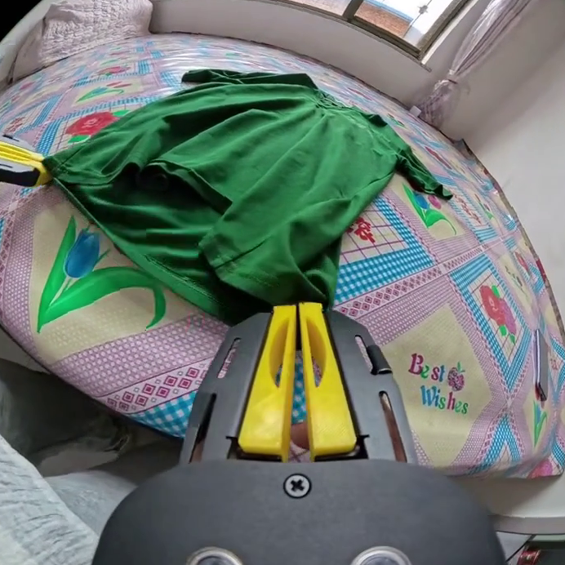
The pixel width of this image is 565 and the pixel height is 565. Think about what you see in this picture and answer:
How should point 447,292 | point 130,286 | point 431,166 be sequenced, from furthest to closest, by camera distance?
point 431,166 → point 447,292 → point 130,286

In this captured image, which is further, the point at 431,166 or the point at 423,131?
the point at 423,131

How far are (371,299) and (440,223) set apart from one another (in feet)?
1.020

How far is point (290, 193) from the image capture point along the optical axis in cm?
27.4

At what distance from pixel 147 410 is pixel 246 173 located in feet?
0.875

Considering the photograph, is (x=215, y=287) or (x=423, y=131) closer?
(x=215, y=287)

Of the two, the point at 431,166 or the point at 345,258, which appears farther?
the point at 431,166

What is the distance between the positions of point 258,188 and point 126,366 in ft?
0.719

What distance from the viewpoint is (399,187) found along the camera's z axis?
41.3cm

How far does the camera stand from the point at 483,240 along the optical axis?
473mm

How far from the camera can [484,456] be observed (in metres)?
0.187

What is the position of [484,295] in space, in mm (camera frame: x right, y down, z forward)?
(395, 14, 342)

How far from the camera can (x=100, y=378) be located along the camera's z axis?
0.451ft

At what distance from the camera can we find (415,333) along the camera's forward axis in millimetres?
241

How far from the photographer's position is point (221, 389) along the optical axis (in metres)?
0.072

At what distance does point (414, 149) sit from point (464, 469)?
88.9 cm

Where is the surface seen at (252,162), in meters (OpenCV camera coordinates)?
(-0.041, -0.159, 0.284)

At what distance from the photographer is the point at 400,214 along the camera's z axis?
0.357 m

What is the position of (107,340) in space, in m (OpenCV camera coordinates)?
(-0.143, 0.042, 0.153)

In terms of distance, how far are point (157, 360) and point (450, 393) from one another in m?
0.332

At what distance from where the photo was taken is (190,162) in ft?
0.800

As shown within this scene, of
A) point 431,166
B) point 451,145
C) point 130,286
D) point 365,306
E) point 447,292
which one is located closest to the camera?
point 130,286

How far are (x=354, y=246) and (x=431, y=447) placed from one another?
0.848 feet
